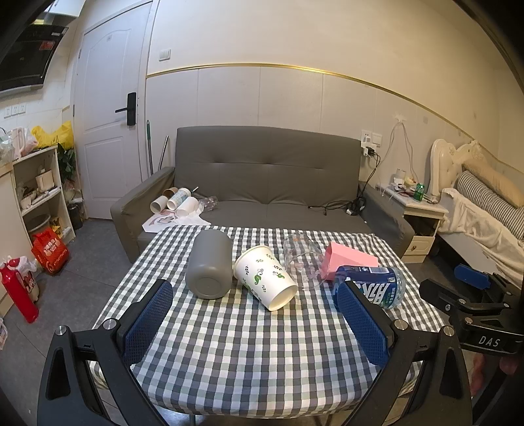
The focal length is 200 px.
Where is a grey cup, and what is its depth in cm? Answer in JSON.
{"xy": [209, 267], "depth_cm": 26.5}
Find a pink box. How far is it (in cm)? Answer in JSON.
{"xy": [348, 260], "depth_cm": 30.6}
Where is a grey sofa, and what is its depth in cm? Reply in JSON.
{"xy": [262, 183], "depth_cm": 116.3}
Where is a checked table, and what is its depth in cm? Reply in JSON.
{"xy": [249, 354], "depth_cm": 21.0}
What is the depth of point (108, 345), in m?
0.049
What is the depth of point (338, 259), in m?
0.310
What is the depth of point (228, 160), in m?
1.138
